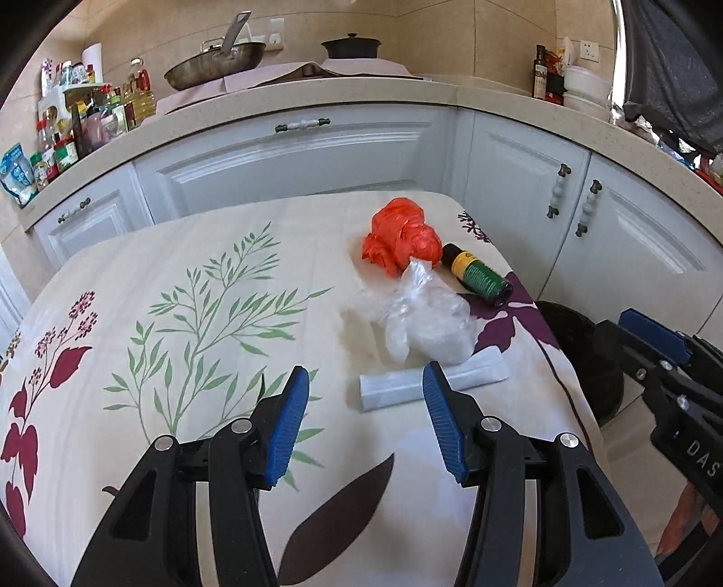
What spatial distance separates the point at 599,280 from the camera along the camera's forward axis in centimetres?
38.7

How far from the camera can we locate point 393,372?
0.507ft

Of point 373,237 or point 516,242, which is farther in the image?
point 516,242

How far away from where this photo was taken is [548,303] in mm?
445

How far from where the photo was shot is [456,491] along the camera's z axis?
0.109m

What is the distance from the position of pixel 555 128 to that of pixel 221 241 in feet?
1.887

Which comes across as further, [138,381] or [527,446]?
[138,381]

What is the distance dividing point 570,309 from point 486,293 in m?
0.397

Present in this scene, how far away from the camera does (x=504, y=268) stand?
0.771 ft

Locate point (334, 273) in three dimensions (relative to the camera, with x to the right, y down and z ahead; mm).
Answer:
(-26, -25, 231)

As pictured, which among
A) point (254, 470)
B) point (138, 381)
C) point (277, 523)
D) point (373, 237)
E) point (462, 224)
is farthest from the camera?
point (462, 224)

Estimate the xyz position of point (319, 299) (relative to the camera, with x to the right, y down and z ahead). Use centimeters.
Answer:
(-3.5, -0.3, 20.9)

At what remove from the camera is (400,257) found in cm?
20.5

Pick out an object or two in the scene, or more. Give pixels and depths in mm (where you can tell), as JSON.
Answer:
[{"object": "crumpled orange plastic bag", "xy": [400, 239], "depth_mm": 203}, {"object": "flat white wrapper", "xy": [399, 387], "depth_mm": 148}, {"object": "counter", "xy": [316, 97], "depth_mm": 448}, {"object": "bin", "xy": [583, 356], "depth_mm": 418}, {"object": "floral tablecloth", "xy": [203, 316], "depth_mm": 197}, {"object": "crumpled clear plastic bag", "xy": [424, 320]}]

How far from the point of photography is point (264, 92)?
1.316 ft

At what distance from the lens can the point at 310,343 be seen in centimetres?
17.9

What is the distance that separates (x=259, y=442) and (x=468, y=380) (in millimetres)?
120

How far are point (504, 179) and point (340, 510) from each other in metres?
0.680
